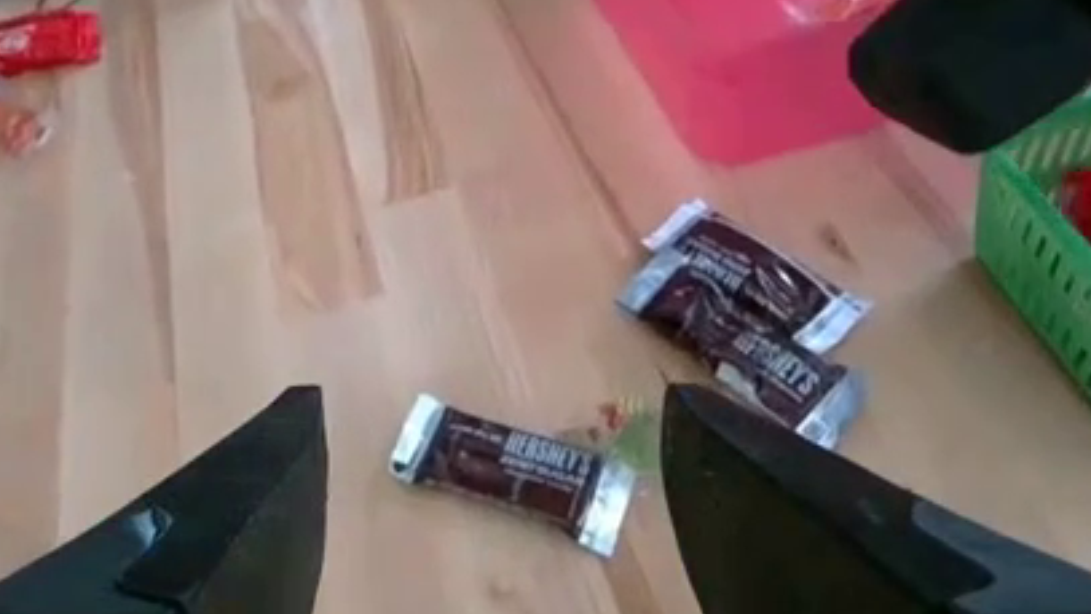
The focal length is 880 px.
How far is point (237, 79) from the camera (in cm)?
45.4
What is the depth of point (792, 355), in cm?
29.1
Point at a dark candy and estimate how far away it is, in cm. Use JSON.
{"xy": [505, 473], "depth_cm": 28.7}
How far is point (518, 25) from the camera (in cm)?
44.5
